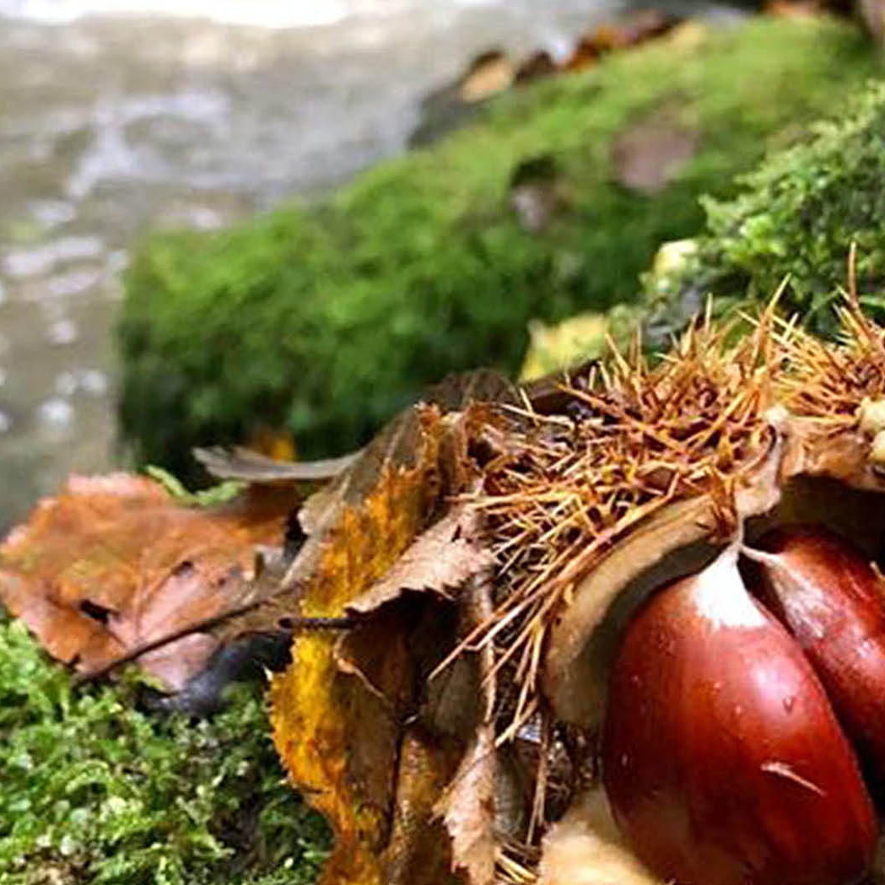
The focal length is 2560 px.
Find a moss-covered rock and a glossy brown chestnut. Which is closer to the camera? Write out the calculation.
Moss-covered rock: at (453, 241), depth ≈ 59.5 cm
Glossy brown chestnut: at (731, 748), depth ≈ 23.0 cm
Compare the depths: 23.0 < 59.5
Closer: glossy brown chestnut
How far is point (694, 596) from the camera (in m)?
0.24
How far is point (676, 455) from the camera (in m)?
0.24
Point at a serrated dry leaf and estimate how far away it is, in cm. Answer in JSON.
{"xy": [365, 738], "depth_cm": 27.1}
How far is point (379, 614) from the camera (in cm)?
26.6
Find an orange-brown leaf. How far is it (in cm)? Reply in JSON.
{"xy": [133, 570], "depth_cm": 34.0}
